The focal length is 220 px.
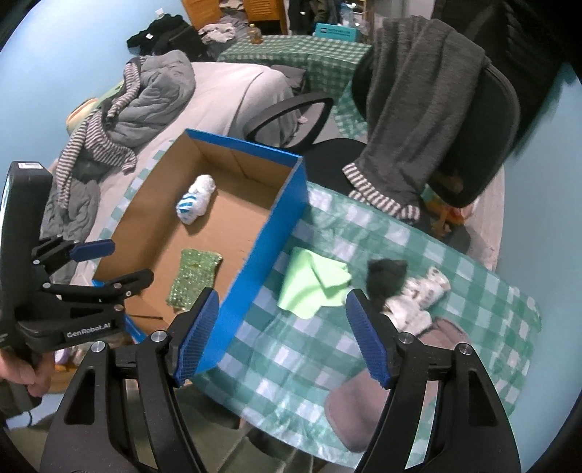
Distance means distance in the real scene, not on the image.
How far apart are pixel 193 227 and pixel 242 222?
9.7cm

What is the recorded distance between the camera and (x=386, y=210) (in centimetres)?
53.6

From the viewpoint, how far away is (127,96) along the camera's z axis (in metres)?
0.773

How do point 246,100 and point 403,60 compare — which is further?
point 246,100

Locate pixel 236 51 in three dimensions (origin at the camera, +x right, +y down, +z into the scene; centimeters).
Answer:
(-35.5, -146.2, 132.5)

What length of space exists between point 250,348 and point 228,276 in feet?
0.381

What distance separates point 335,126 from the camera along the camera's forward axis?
1.325 meters

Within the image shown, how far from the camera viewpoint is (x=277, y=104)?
1.876 feet

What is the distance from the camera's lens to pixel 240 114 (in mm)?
920

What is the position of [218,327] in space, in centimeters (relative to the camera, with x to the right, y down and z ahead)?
(-7.3, 10.8, 23.9)

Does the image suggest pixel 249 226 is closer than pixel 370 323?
No

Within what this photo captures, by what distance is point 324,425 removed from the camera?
238mm

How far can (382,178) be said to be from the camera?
579 millimetres

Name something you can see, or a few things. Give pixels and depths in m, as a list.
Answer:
- table (364, 233): 0.330 m
- brown-grey cloth (358, 411): 0.198 m
- lime green cloth (309, 282): 0.310 m
- patterned white sock (418, 300): 0.246 m
- black sock (386, 278): 0.268 m

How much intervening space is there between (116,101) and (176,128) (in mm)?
406

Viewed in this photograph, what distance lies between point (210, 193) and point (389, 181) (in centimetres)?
47.1

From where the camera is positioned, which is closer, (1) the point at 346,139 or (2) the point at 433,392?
(2) the point at 433,392

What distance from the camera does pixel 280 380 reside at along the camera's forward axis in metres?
0.277
